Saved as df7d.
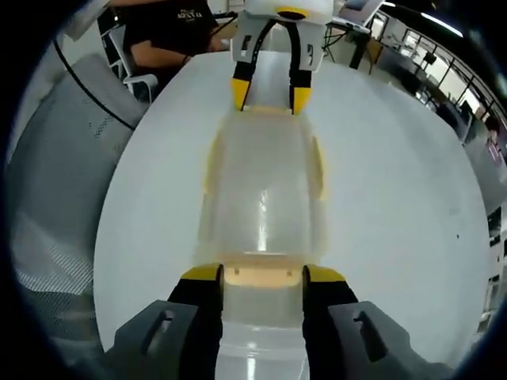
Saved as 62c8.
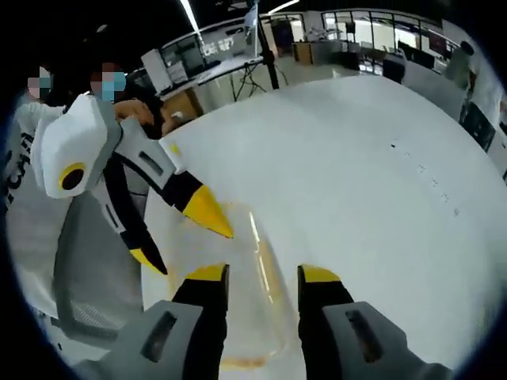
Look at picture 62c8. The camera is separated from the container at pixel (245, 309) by 7.0 inches.
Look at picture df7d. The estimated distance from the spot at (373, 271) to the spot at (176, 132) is 11.0 inches.
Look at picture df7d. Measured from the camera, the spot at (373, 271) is 5.0 inches away.
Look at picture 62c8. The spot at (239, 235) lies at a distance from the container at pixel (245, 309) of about 4.3 inches.
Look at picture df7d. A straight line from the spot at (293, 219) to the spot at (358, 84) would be 15.0 inches long.
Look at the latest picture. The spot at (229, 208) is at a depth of 11.1 inches.
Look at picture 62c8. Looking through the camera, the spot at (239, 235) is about 9.7 inches away.
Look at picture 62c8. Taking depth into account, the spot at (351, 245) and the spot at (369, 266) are 1.6 inches apart.
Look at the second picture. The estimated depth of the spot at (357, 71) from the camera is 110.2 inches.
